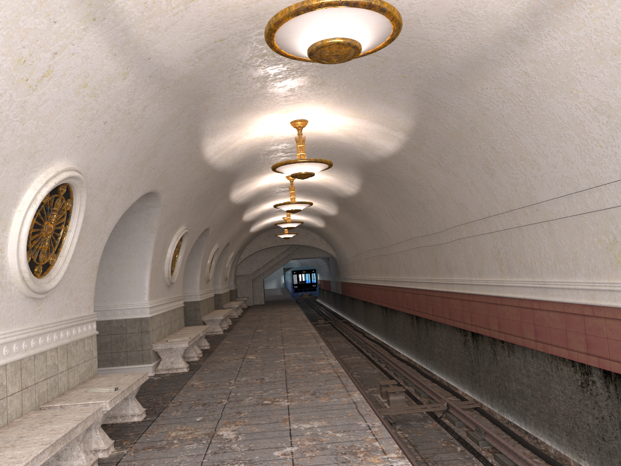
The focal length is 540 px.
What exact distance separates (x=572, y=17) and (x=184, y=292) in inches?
498

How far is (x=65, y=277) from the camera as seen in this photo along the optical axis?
5.48 meters

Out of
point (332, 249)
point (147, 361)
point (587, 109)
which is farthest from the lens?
point (332, 249)

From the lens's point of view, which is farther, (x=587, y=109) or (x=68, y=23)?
(x=587, y=109)

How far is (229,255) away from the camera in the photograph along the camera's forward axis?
2215cm

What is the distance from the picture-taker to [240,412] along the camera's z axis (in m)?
6.10

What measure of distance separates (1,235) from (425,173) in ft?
22.4

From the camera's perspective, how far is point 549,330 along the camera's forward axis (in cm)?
683

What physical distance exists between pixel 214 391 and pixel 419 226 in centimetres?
607

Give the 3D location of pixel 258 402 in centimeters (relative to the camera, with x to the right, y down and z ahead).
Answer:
(-63, 206, 654)

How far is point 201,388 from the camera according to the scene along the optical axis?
25.0 feet

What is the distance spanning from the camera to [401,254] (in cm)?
1416

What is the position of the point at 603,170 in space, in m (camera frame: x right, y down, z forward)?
(2.79, -0.59, 5.13)

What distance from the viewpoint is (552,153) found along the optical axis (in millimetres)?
5725

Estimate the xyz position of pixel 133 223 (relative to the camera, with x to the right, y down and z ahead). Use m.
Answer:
(-2.87, -0.15, 8.72)

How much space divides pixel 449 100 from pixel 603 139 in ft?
6.65

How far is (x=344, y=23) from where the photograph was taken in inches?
143

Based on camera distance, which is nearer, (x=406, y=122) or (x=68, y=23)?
(x=68, y=23)

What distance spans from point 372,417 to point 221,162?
5.59 metres

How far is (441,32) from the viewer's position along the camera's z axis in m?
5.23

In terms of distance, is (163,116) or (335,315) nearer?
(163,116)

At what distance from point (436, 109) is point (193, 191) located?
4783 mm

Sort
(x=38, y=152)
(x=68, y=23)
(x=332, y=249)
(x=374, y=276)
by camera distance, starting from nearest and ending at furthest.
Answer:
(x=68, y=23)
(x=38, y=152)
(x=374, y=276)
(x=332, y=249)
